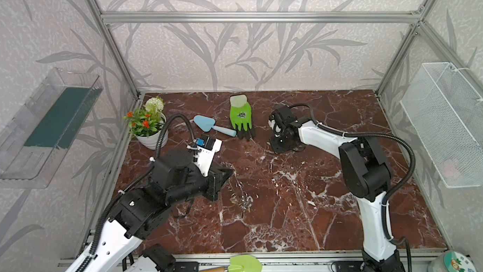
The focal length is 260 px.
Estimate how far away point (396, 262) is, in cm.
65.9
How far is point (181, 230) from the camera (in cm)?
83.6
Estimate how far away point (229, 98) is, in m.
1.199
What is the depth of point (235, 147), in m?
1.043
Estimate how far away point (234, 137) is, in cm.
105.9
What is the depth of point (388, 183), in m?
0.584
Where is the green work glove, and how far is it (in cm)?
(240, 111), 114.6 cm
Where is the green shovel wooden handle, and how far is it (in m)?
(245, 270), 0.757 m
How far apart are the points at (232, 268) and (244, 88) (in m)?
0.769
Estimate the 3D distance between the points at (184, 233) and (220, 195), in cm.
16.5
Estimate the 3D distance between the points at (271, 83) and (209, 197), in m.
0.755
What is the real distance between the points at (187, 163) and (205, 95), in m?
0.742
